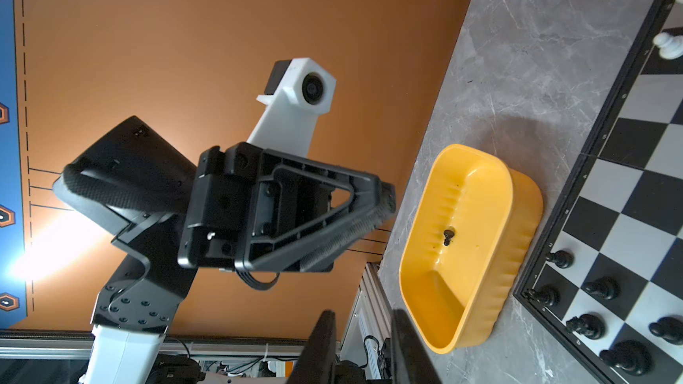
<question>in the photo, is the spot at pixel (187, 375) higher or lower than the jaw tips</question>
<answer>lower</answer>
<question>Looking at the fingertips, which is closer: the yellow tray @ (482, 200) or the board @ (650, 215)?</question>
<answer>the board</answer>
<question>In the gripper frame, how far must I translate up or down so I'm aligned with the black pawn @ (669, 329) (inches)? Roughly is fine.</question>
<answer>down 3 inches</answer>
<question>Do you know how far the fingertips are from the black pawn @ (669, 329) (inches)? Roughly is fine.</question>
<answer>9 inches</answer>
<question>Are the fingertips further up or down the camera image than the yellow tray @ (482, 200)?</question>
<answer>down</answer>
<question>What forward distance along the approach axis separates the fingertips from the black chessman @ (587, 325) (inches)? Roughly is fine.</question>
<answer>3 inches</answer>
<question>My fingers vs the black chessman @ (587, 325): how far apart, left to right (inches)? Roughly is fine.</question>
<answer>right 7 inches</answer>
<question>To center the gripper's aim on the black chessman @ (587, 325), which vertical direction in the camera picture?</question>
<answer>down</answer>
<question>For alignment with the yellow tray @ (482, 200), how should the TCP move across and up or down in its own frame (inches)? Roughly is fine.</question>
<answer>right 7 inches / down 5 inches</answer>
